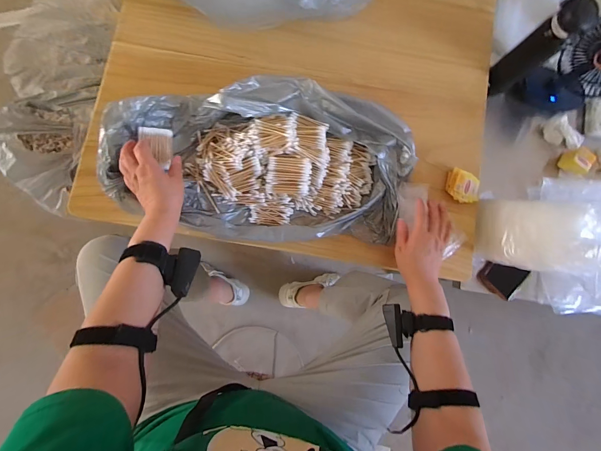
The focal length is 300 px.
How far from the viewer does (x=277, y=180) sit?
1.779ft

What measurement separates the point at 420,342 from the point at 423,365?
3.3cm

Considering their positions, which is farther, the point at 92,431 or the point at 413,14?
the point at 413,14

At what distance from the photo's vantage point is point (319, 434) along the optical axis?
0.472 m

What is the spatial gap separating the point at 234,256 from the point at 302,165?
62.3cm

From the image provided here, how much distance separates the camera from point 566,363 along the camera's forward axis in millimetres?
1177

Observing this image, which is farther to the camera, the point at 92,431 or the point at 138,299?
the point at 138,299

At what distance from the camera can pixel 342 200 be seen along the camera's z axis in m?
0.572

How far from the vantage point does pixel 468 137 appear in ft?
2.110

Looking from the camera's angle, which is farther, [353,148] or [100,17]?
[100,17]

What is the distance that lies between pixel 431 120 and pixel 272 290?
2.448 ft

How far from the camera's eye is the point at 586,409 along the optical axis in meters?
1.182

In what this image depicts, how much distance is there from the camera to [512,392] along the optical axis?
3.798 feet

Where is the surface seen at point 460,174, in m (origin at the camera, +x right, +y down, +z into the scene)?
(0.323, -0.103, 0.604)

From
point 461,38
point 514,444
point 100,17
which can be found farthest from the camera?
point 514,444

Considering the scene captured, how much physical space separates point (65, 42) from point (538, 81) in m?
1.346

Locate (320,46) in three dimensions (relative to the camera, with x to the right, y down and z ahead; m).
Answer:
(0.043, -0.384, 0.643)

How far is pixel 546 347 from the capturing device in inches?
45.72

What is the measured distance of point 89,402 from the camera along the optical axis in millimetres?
267

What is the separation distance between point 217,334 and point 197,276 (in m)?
0.344

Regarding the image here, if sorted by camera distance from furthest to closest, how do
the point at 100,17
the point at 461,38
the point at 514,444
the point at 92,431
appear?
the point at 514,444, the point at 100,17, the point at 461,38, the point at 92,431

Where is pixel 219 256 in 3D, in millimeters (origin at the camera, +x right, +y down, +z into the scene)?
(-287, 109, 1057)

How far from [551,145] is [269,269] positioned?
34.71 inches
